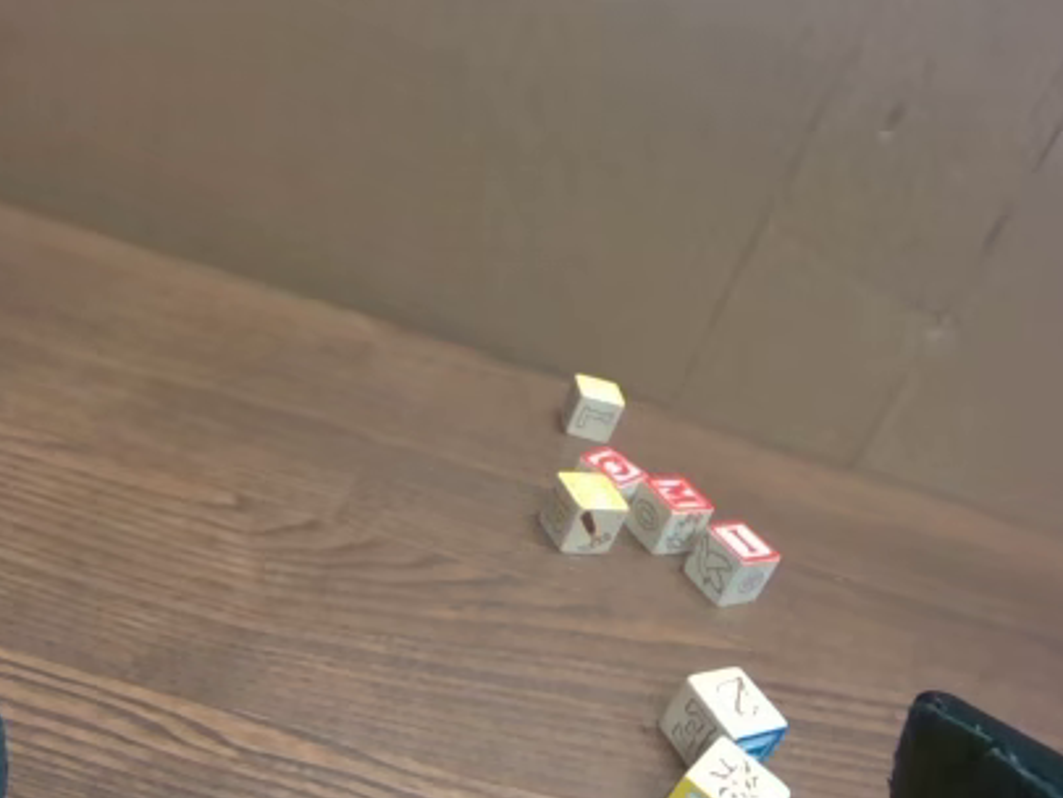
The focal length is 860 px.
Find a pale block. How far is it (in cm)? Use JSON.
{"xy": [723, 707], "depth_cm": 32.5}
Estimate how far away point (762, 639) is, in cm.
42.0
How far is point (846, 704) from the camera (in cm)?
39.5
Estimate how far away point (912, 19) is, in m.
0.499
